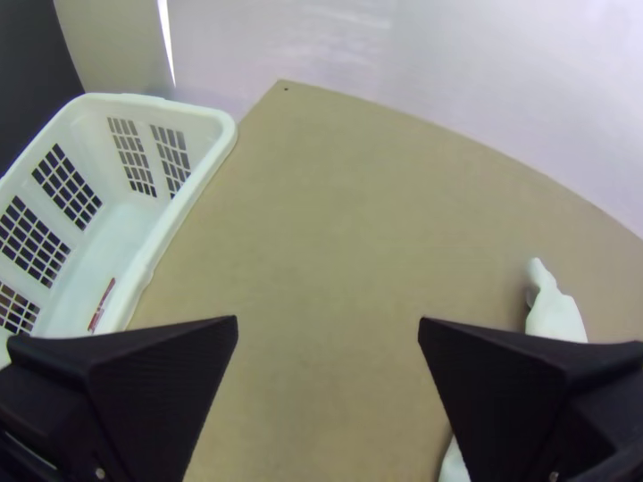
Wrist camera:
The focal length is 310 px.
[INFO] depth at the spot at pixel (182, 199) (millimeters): 307
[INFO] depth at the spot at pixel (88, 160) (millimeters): 479
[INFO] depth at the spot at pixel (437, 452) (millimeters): 209
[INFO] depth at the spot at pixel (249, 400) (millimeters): 226
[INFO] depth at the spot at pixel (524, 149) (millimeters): 494
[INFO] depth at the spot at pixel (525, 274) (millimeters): 306
